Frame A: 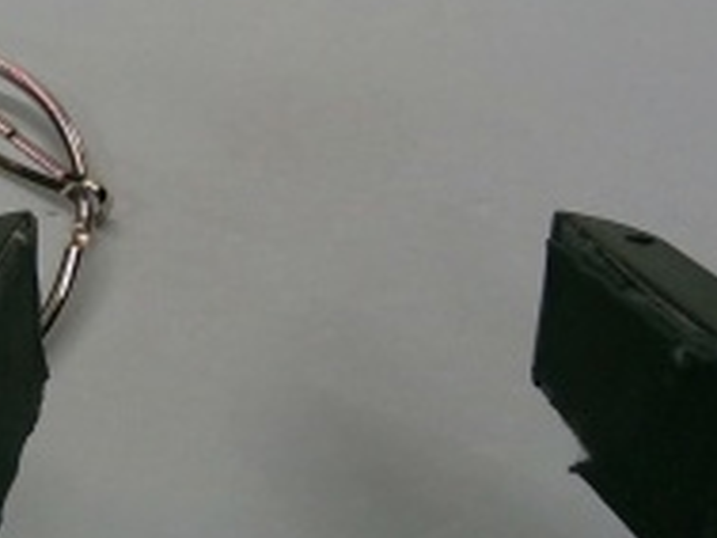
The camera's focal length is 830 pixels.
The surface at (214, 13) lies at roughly 185 mm from the camera.
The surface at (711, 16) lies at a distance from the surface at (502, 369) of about 101 mm.
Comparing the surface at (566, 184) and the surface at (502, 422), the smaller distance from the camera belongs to the surface at (502, 422).
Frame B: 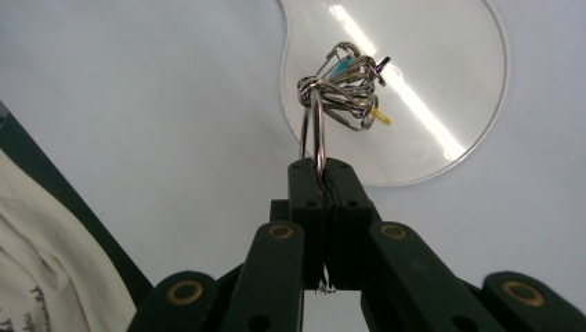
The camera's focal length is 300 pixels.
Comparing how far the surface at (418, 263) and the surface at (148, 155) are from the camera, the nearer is the surface at (418, 263).
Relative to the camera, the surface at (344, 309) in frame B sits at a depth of 284 mm.
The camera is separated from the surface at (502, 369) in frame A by 148 mm.
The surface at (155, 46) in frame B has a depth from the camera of 268 mm.
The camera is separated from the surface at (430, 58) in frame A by 182 mm.
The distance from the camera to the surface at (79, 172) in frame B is 304 mm.
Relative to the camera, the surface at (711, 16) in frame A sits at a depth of 194 mm.
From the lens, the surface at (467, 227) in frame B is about 252 mm away.
